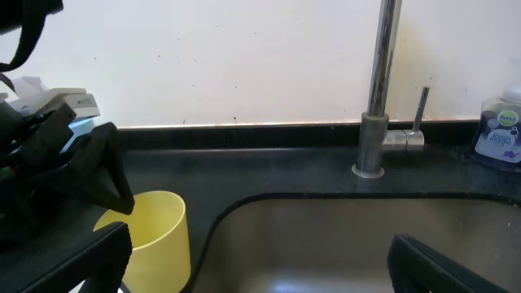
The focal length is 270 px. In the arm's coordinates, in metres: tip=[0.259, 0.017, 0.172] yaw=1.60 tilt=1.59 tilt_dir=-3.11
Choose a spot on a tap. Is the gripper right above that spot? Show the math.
Tap: pixel (381, 89)
Where the gripper would land: below the picture
Error right in the picture ≈ 0.161 m
Error up in the picture ≈ 0.298 m
Picture right, in the arm's axes = (cos(yaw), sin(yaw)) = (cos(1.60), sin(1.60)) = (-0.029, 1.000)
Picture up, in the arm's axes = (-sin(yaw), cos(yaw)) = (-1.000, -0.029)
Move = error right · picture right + error up · picture up = 0.161 · (-0.029, 1.000) + 0.298 · (-1.000, -0.029) = (-0.303, 0.152) m
Target = tip + move = (0.259, 0.017) + (-0.303, 0.152) = (-0.044, 0.169) m
Distance to move = √((-0.303)² + 0.152²) = 0.339 m
Lined up (within 0.02 m)? 0.339 ≥ 0.02, so no
